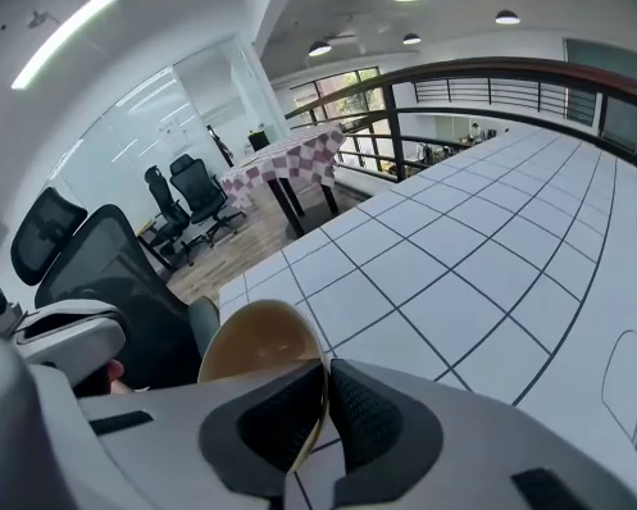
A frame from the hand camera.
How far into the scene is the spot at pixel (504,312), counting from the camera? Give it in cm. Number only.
12.2
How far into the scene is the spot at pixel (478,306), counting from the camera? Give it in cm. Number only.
13.7
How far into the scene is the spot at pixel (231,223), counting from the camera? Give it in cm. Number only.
277.1
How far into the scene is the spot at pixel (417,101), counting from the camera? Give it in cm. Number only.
529.6
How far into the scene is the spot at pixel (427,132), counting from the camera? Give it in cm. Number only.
559.1
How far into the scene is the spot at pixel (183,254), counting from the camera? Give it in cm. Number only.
271.2
